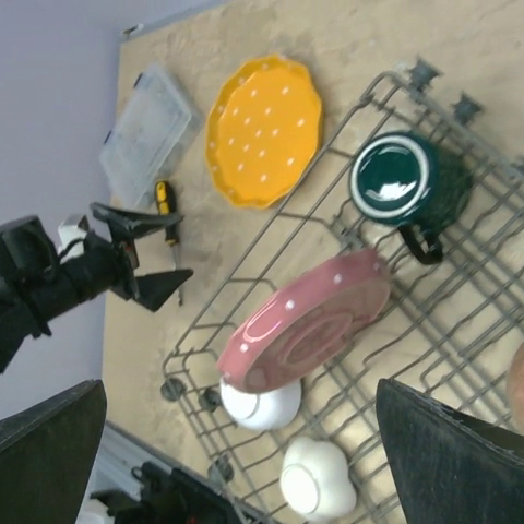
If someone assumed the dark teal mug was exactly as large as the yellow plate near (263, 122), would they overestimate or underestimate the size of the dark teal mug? overestimate
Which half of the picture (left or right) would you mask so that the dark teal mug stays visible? left
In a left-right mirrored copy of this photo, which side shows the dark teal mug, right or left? left
